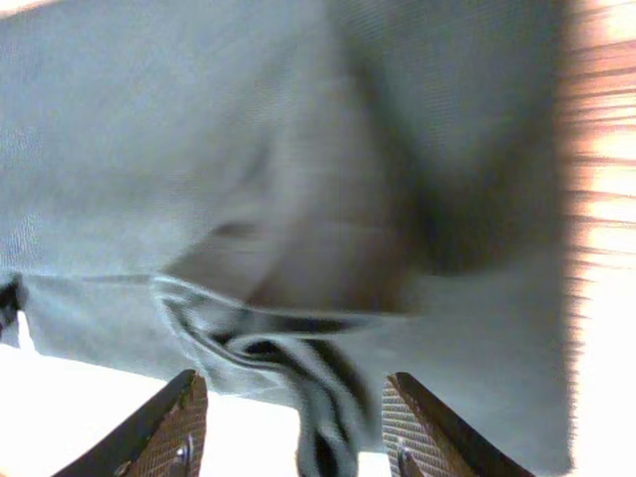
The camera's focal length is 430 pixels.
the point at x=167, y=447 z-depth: 7.1cm.
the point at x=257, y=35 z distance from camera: 12.8cm.
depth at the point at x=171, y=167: 16.1cm.
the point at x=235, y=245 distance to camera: 15.9cm.
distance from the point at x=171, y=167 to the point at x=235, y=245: 3.9cm.
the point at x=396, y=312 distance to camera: 15.0cm.
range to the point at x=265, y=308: 15.3cm.
